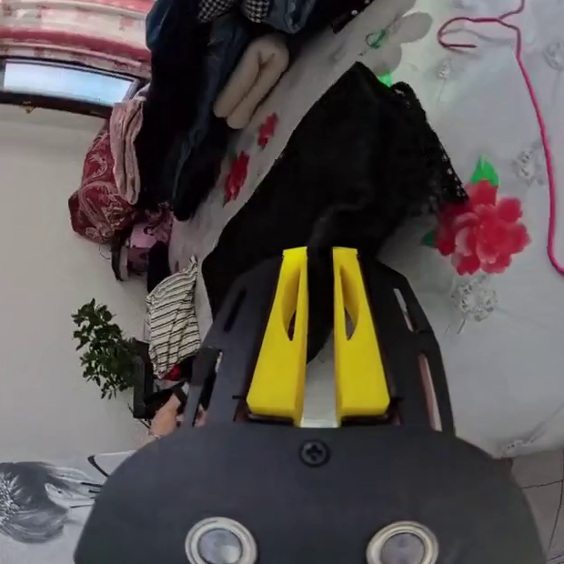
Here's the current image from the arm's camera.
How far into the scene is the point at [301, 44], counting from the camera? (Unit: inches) 16.7 inches
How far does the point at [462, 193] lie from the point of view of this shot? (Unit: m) 0.178 metres
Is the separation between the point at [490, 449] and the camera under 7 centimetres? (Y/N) N
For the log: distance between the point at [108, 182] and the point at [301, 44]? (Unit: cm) 123.2 centimetres
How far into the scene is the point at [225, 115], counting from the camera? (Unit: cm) 57.0 centimetres
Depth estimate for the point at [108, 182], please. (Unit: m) 1.158 metres
